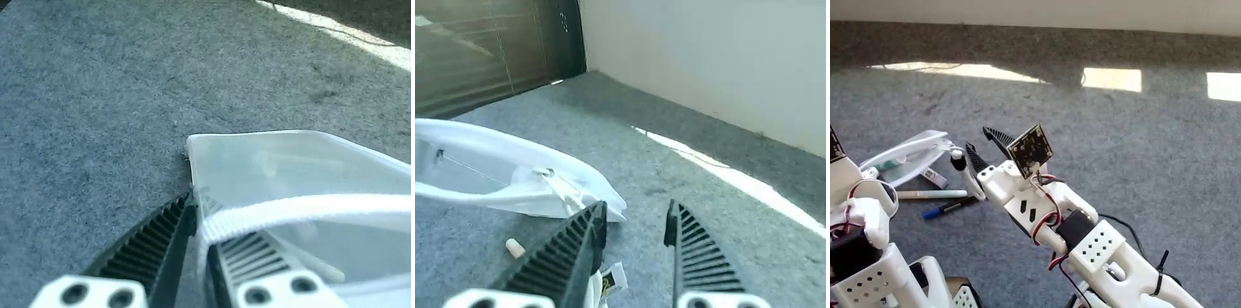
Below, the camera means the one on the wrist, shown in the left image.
Question: What's the z-distance of point (226, 29) from the camera in inches?
Answer: Estimated at 14.7 inches.

Question: Work out how far point (194, 108) is from the camera's viewpoint. Answer in inches.
Answer: 13.0 inches.

Question: farther from camera: point (376, 263) than point (164, 131)? Answer yes or no.
Answer: No.

Question: how far point (42, 81) from point (164, 131)
Answer in inches.
Answer: ~6.7 inches

